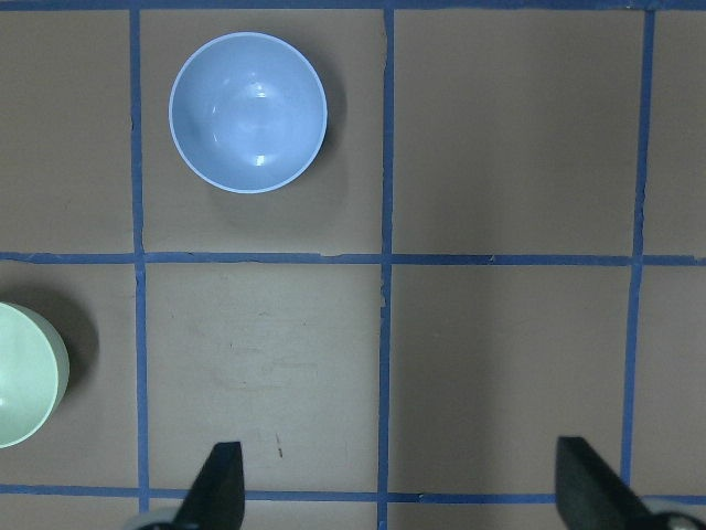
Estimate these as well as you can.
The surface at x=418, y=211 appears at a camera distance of 49 cm.
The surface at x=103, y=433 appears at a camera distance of 51 cm.
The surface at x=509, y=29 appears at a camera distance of 48 cm.
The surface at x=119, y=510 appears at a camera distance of 52 cm.
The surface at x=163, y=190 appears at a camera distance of 50 cm.
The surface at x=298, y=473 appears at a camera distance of 51 cm.
